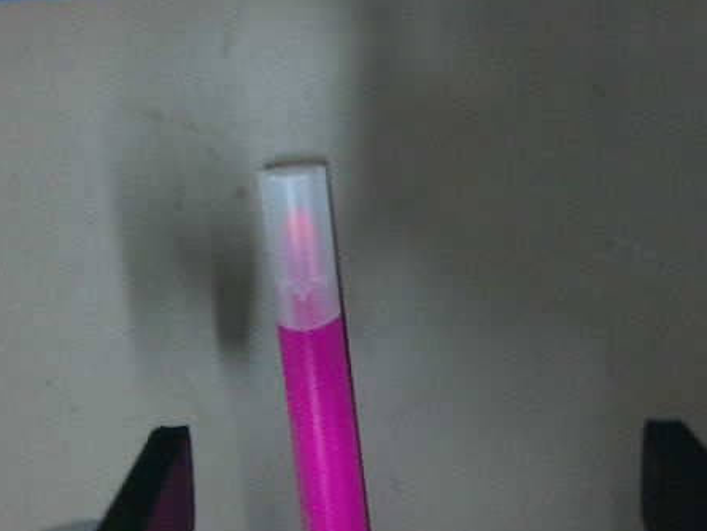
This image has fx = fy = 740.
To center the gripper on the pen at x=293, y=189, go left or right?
Relative to my fingers, the pen at x=293, y=189 is on my left.
